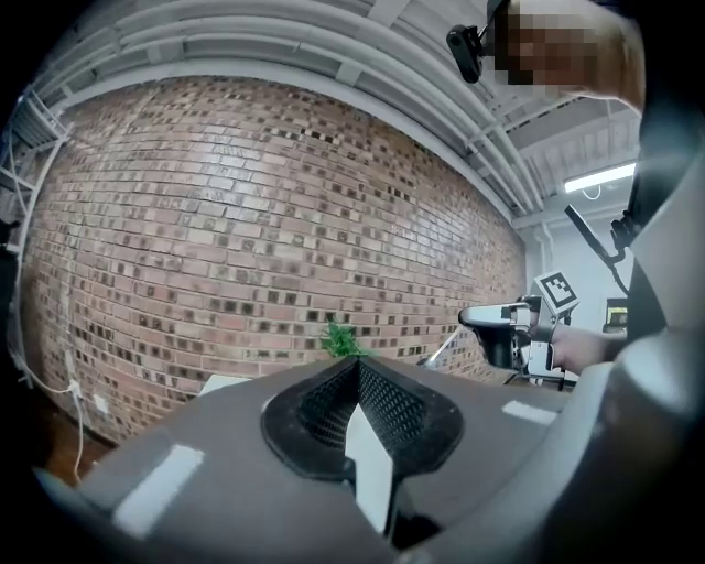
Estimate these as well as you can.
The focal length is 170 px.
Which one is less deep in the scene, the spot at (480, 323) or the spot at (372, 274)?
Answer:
spot at (480, 323)
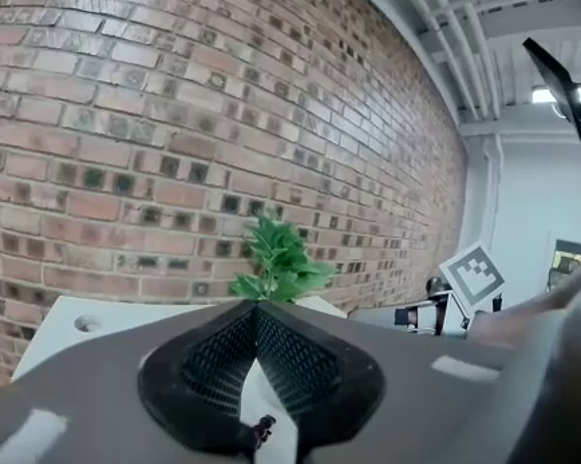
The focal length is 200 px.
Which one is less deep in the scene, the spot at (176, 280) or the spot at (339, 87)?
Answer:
spot at (176, 280)
